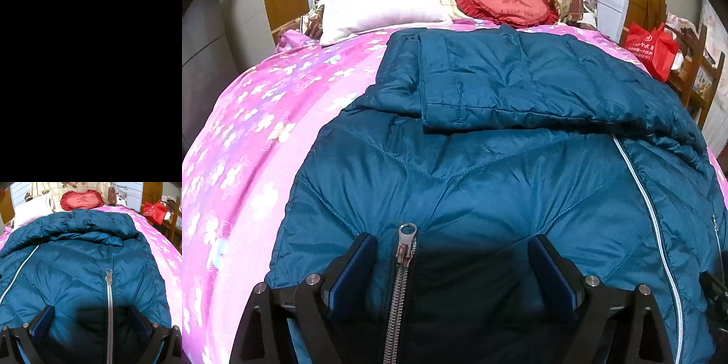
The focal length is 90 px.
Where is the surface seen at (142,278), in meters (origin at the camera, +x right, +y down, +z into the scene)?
(0.080, 0.007, 0.121)

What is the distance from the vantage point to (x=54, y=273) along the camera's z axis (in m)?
0.127

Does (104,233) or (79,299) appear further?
(104,233)

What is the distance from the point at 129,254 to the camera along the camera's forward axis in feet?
0.515

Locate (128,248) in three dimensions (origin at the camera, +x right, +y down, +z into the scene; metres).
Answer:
(0.077, -0.053, 0.168)

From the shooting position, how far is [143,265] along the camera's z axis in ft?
0.445

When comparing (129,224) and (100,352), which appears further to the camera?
(129,224)

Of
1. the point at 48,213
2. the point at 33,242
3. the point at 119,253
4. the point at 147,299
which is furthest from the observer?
the point at 48,213

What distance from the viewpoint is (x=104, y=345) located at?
0.236ft

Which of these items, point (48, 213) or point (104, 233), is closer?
point (104, 233)

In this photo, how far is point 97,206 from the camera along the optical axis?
706 millimetres

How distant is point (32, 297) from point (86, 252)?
0.388 ft

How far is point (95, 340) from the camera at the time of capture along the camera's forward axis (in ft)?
0.250

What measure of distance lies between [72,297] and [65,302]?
0.036 ft

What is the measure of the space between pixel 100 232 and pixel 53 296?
15.9 centimetres

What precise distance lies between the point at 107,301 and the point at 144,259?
11.1 centimetres

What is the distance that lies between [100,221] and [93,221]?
18mm

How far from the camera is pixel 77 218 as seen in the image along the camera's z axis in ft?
0.612

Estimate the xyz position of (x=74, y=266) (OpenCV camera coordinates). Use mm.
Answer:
(-27, -11, 137)

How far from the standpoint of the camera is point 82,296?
0.108 m

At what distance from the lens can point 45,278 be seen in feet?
0.396

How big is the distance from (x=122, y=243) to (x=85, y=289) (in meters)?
0.137

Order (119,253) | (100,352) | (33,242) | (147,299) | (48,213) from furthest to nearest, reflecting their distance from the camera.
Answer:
(48,213) → (33,242) → (119,253) → (147,299) → (100,352)
